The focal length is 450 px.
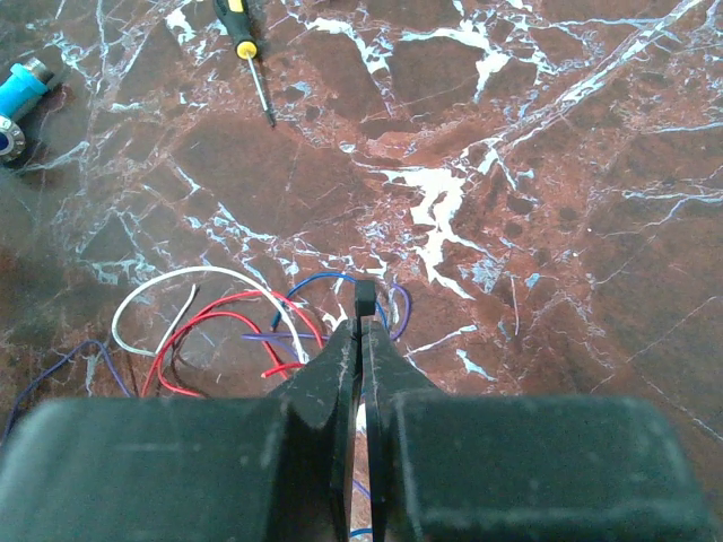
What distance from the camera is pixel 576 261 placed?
220 mm

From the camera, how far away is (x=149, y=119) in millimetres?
345

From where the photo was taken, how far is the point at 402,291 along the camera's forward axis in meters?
0.237

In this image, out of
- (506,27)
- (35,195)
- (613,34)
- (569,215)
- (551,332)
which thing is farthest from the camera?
(35,195)

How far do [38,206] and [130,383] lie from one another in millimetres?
183

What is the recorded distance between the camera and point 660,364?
0.193m

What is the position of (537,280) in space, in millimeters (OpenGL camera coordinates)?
(86, -3, -221)

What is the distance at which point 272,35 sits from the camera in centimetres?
34.6

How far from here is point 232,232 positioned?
281 mm

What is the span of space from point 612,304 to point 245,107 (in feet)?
0.888

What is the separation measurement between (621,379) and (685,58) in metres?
0.190

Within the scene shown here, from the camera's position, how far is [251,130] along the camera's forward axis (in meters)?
0.312

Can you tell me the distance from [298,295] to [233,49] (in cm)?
22.8

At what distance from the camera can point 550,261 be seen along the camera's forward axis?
223 millimetres

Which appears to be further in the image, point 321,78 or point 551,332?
point 321,78

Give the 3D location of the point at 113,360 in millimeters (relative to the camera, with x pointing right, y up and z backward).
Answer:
(-152, -52, -266)

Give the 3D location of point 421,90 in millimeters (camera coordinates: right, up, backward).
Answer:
(37, 119, -287)

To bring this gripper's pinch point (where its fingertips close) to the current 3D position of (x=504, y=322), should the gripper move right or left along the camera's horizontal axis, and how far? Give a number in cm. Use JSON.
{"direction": "right", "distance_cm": 7.4}

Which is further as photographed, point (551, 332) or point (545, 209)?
point (545, 209)

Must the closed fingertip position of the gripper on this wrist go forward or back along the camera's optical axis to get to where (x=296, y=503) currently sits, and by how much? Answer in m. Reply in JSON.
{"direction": "back", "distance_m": 0.109}

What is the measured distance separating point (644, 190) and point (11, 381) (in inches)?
15.29

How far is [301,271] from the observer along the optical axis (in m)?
0.257

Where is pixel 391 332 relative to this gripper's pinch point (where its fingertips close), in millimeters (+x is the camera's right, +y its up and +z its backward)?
(20, -12, -81)

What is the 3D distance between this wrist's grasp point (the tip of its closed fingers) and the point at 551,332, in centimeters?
11.3

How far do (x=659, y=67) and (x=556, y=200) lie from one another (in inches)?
4.10

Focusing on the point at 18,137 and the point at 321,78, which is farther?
the point at 18,137

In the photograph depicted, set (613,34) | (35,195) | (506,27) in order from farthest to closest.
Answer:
(35,195), (506,27), (613,34)
